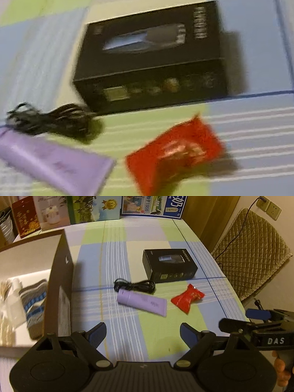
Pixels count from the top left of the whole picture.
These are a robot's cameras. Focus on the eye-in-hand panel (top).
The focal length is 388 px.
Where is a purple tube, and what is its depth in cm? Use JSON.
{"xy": [55, 166], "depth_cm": 30.2}
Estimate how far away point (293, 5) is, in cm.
36.8
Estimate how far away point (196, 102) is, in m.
0.326
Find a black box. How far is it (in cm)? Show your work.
Position in the image: (155, 58)
Opposite edges: (74, 71), (222, 49)
Size in pixels = √((222 − 74)² + (71 − 49)²) = 150 px
Physical size ≈ 12.3 cm
Distance from the camera = focal length × physical size ÷ size in pixels = 388 × 12.3 ÷ 150 = 31.8 cm
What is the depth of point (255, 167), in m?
0.275
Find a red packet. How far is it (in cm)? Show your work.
Position in the image: (173, 156)
Opposite edges: (136, 186), (213, 131)
Size in pixels = √((213 − 136)² + (186 − 131)²) = 95 px
Physical size ≈ 6.7 cm
Distance from the camera = focal length × physical size ÷ size in pixels = 388 × 6.7 ÷ 95 = 27.4 cm
